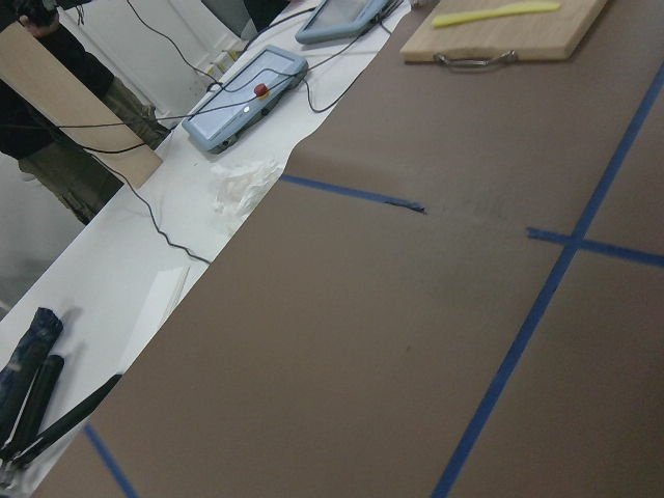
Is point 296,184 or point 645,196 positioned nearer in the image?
point 645,196

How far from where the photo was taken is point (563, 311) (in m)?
0.37

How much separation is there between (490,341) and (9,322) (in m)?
1.10

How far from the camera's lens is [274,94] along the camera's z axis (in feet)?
3.33

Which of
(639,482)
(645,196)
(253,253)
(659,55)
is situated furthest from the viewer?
(253,253)

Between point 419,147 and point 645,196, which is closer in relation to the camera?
point 645,196

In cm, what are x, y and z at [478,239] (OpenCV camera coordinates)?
(13.5, -1.2, 44.4)

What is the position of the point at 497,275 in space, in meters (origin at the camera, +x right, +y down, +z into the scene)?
(0.141, 0.020, 0.413)

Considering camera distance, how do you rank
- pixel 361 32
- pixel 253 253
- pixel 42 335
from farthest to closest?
1. pixel 361 32
2. pixel 42 335
3. pixel 253 253

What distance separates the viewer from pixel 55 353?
0.90 m

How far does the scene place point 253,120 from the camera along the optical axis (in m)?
1.03

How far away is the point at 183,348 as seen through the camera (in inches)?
22.20

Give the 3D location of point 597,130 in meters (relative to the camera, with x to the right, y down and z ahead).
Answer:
(0.246, -0.113, 0.448)

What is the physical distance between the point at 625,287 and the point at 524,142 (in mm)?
189

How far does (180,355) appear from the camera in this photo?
1.832 feet

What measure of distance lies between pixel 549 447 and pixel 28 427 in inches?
30.57

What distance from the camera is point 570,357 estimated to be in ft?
1.13

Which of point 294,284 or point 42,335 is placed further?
point 42,335

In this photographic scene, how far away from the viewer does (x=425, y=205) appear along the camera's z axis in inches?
19.74

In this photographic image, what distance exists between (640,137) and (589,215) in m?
0.09

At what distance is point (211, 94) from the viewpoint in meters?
1.19

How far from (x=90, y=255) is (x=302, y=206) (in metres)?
0.68

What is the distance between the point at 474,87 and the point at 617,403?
1.289ft
